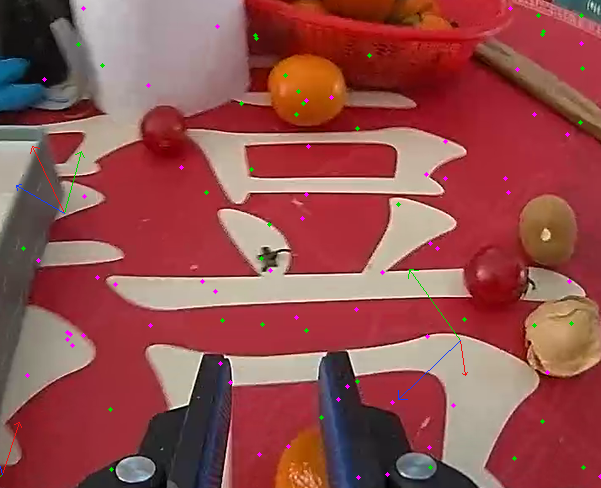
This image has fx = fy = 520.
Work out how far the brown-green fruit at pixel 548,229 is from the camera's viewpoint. 18.9cm
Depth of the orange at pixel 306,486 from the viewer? 11.1cm
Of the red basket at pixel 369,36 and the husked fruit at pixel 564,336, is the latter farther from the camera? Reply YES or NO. NO
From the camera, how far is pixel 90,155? 22.3cm
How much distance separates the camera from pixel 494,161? 24.4cm
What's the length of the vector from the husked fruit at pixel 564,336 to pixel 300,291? 9.5cm
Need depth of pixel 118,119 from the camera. 24.0cm
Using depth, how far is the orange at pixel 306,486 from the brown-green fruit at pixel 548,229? 13.9cm
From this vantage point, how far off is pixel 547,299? 19.1cm
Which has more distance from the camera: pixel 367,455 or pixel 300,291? Pixel 300,291
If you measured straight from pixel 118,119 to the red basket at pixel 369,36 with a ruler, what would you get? 12.7cm
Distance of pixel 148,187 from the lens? 21.2cm
